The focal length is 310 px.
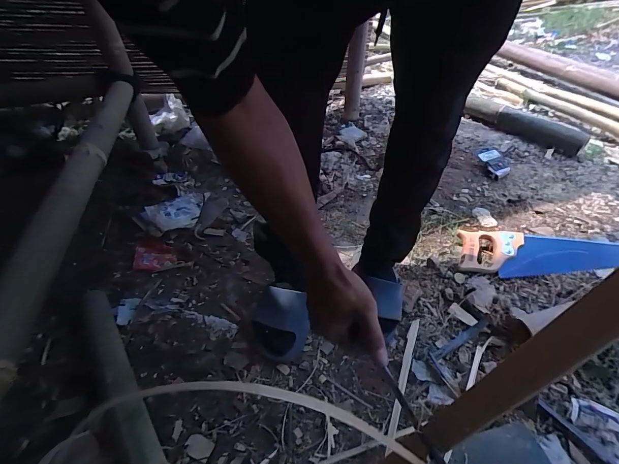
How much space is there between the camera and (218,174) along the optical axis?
3.872ft

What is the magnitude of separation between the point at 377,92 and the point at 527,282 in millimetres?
1202

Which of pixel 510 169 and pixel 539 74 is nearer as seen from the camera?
pixel 510 169

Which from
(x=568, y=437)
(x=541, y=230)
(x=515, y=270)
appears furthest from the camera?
(x=541, y=230)

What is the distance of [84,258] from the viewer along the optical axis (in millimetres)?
810

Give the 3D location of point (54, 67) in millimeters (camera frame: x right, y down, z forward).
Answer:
(-1049, -678, 1292)

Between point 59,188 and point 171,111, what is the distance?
0.929 meters

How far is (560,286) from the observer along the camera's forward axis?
763mm

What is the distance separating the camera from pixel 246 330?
71.7cm

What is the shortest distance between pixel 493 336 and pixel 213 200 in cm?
86.6

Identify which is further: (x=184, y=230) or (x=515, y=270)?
(x=184, y=230)

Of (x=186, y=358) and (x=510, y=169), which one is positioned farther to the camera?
(x=510, y=169)

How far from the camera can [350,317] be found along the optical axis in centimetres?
37.9

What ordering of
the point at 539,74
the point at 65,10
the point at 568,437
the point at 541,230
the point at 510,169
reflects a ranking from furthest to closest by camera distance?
1. the point at 539,74
2. the point at 65,10
3. the point at 510,169
4. the point at 541,230
5. the point at 568,437

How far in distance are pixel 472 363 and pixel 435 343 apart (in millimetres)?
80

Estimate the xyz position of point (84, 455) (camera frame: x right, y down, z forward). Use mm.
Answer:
(-372, 369, 520)

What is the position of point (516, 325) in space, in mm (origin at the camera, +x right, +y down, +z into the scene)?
(443, 200, 672)

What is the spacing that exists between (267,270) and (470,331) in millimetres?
508

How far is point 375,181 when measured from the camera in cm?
111.5

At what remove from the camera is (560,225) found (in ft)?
3.003

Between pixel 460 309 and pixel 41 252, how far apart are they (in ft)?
2.705

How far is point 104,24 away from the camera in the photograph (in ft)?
3.274

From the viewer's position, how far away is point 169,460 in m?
0.529
